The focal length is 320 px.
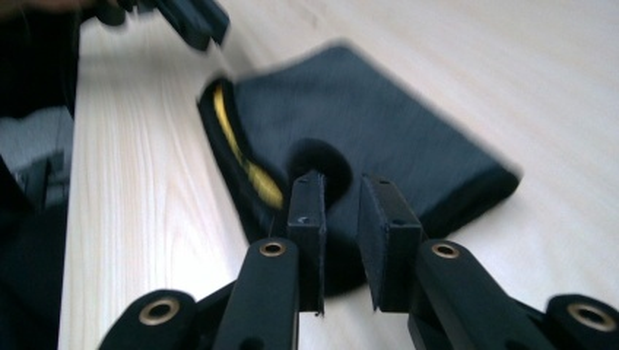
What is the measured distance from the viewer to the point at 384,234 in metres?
0.073

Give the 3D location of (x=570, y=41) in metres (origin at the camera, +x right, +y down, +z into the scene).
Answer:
(0.235, -0.120, 0.284)

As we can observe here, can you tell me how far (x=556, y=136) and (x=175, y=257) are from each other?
259mm

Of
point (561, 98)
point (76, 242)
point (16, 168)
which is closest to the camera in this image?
point (76, 242)

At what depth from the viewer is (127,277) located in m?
0.179

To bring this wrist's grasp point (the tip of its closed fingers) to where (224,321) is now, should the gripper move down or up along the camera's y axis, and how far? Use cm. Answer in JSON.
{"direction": "down", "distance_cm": 1.7}

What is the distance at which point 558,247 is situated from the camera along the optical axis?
165 millimetres

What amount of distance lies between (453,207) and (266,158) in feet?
0.387

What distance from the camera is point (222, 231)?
7.60 inches

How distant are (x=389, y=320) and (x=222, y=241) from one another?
10.1 centimetres

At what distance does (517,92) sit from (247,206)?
224 millimetres

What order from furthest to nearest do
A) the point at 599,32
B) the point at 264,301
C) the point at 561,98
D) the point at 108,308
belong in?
the point at 599,32
the point at 561,98
the point at 108,308
the point at 264,301

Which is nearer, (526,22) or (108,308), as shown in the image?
(108,308)

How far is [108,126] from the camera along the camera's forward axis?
274 mm

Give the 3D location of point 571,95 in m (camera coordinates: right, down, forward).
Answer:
(0.199, -0.060, 0.239)

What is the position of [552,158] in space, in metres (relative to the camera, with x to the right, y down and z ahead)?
(0.157, -0.011, 0.203)

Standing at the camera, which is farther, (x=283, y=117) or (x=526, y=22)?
(x=526, y=22)

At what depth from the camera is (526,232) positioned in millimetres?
172

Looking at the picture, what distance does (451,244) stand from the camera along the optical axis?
72mm

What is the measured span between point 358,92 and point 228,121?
0.103 meters

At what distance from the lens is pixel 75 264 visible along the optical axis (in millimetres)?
188

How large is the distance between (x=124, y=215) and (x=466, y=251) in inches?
8.26

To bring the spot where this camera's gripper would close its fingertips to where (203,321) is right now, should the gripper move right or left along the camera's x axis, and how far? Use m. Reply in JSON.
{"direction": "left", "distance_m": 0.029}

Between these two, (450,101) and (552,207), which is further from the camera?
(450,101)

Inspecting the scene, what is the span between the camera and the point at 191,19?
21.2 centimetres

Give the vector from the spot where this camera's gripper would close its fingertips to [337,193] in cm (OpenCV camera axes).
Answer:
(0.8, 0.4, 7.7)

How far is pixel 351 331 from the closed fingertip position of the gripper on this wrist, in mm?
79
